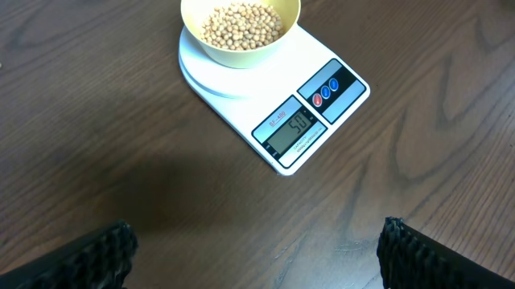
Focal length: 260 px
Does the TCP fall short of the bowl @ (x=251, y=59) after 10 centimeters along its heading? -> yes
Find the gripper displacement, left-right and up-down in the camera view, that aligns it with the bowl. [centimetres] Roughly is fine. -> 1 centimeter left and 3 centimeters up should do it.
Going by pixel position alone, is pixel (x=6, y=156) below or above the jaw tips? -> In the image, pixel (x=6, y=156) is above the jaw tips.
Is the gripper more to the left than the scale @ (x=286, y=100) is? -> yes
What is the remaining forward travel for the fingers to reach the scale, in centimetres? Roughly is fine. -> Something like 21 centimeters.
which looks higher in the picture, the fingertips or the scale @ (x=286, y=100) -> In the picture, the scale @ (x=286, y=100) appears higher than the fingertips.
